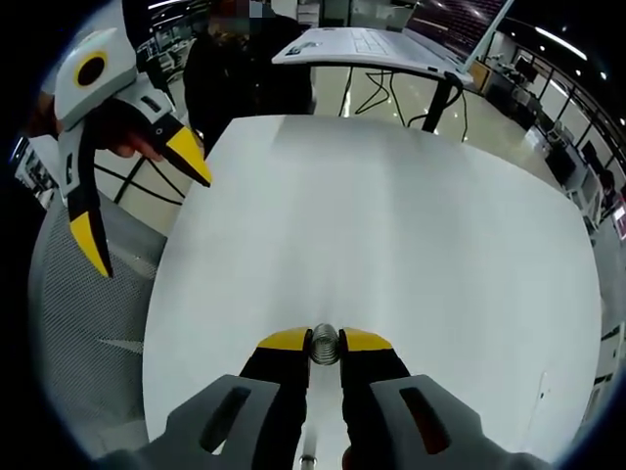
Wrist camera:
What's the camera depth reading for the small metal spring at (325, 345)? Give it in cm. Digits only. 10
What's the camera depth reading for point (447, 129)? Give it in cm. Digits only. 167
What's the camera depth reading for point (370, 96)? Give it in cm. Digits only. 184
What's the camera depth reading for point (325, 284)? Give it in cm. Digits only. 20
What's the camera depth reading for point (378, 99)? Give it in cm. Digits only. 181
